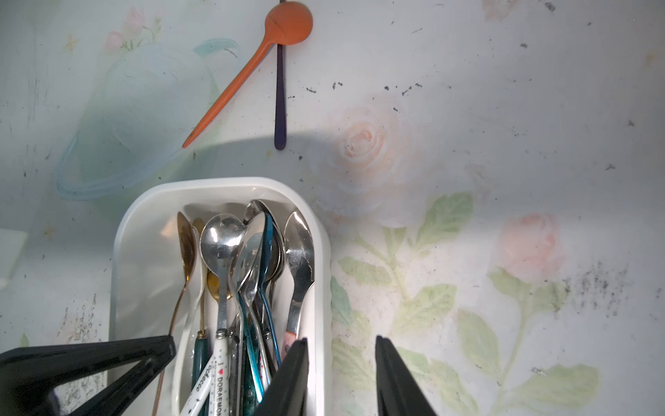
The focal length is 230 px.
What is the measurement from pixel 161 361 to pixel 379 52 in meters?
0.288

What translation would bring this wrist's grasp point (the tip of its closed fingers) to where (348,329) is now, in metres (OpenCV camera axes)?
(0.014, 0.044, 0.105)

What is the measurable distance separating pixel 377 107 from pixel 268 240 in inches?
5.64

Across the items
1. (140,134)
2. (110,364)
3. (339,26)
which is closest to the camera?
(110,364)

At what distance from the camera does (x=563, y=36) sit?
0.587 ft

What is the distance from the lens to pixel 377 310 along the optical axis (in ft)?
0.643

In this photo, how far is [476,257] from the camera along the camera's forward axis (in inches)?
7.19

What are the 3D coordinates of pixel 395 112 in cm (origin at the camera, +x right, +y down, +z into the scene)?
(5.4, -8.0, 20.3)

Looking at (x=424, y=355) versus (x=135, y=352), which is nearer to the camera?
(x=135, y=352)

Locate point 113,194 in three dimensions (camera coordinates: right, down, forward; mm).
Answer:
(-252, -18, 268)

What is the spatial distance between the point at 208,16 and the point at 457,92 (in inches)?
10.54

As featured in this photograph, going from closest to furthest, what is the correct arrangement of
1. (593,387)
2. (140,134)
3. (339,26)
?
(593,387) → (339,26) → (140,134)

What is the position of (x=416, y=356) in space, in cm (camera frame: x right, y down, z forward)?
(6.7, 10.9, 18.8)

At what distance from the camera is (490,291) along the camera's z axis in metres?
0.179

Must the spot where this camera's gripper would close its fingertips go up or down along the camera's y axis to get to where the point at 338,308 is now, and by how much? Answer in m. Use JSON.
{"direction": "down", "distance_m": 0.028}

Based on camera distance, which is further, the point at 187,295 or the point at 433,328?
the point at 187,295

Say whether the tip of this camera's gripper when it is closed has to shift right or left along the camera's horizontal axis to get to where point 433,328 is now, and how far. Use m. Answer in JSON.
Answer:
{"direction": "right", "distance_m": 0.080}

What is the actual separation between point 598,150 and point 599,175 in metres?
0.017

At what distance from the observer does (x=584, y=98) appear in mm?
174

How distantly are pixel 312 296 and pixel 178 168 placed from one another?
0.192 m

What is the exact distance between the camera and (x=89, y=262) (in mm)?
270

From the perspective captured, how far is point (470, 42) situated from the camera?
19.3 cm

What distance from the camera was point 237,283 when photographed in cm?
19.3

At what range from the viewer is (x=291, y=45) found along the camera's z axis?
229 mm

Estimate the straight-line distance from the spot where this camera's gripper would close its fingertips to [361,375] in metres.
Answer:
0.129

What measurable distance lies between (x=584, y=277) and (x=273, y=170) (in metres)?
0.258

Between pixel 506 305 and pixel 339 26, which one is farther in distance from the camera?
pixel 339 26
